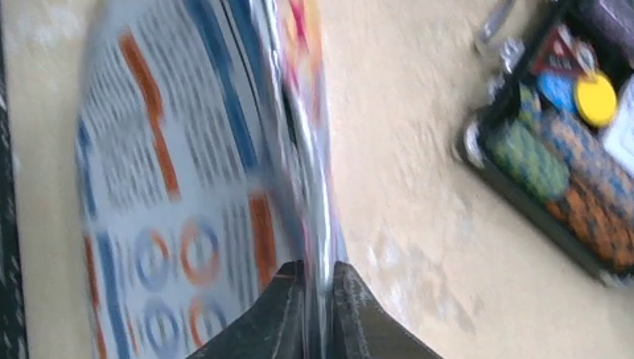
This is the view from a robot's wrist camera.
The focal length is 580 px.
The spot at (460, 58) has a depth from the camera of 523 mm.
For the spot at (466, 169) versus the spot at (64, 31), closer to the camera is the spot at (64, 31).
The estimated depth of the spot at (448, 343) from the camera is 470 mm.
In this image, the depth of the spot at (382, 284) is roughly 459 mm.
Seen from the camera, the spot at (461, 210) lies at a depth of 496 mm.
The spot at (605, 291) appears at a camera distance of 537 mm.
